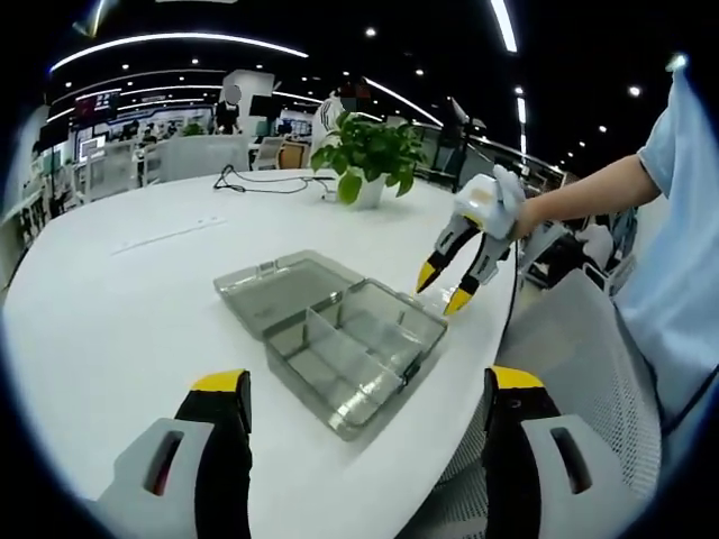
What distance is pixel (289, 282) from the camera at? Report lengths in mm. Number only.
289
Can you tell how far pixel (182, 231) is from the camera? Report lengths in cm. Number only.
38.2
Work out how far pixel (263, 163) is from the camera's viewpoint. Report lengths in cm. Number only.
249.2
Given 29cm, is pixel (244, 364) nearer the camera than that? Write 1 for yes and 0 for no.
1
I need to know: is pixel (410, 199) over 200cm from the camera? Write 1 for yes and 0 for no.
0
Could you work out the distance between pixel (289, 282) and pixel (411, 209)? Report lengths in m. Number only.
0.699
